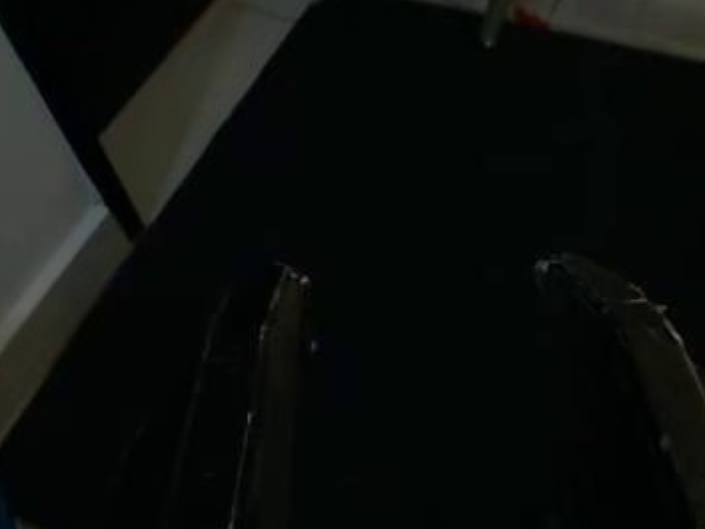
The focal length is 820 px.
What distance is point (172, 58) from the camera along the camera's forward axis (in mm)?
1190

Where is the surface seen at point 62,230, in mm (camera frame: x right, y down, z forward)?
(-314, -38, 897)

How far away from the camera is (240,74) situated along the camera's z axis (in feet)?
3.807

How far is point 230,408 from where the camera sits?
7.8 cm

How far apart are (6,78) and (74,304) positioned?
29.9cm

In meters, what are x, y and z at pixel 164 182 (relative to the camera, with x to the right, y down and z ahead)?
(-0.244, -0.107, 1.068)

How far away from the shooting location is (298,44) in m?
1.178

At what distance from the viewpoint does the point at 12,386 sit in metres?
0.900

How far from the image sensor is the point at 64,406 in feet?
2.995

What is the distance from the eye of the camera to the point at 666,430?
2.89 inches

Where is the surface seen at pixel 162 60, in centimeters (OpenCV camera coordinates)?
(-27.9, -30.0, 118.8)

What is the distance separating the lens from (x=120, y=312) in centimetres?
96.9

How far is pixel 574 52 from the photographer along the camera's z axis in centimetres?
111.3

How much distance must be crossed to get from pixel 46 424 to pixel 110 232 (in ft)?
0.723
